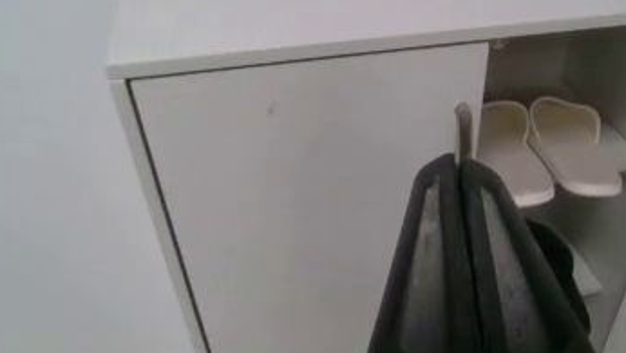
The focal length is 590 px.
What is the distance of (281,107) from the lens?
436 mm

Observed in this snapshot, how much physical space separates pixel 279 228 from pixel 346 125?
109 millimetres

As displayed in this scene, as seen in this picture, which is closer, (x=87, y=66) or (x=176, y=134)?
(x=176, y=134)

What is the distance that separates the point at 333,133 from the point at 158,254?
50.9cm

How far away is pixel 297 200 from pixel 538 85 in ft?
1.61

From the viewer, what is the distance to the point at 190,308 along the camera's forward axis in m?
0.53

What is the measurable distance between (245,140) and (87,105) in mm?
367

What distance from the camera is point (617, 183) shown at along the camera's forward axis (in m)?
0.59

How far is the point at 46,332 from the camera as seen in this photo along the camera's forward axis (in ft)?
3.10

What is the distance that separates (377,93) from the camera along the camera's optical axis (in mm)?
443

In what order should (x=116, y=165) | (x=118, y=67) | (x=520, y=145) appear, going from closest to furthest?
1. (x=118, y=67)
2. (x=520, y=145)
3. (x=116, y=165)

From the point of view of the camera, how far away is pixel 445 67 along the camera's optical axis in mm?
441

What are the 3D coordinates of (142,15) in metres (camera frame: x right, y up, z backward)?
(-0.121, 0.116, -0.459)

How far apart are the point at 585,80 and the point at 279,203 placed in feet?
1.67

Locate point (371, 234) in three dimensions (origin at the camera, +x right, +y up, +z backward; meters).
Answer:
(0.053, -0.052, -0.528)

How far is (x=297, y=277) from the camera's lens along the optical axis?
54.2 cm

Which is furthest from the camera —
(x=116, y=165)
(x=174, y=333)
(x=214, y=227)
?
(x=174, y=333)

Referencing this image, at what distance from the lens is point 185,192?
1.516 feet

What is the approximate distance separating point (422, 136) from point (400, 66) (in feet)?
0.23

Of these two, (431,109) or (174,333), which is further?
(174,333)

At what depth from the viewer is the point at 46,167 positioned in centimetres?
78.3

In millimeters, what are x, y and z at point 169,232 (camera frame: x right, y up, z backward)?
(-107, -43, -475)

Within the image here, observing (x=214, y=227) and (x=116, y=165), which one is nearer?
(x=214, y=227)
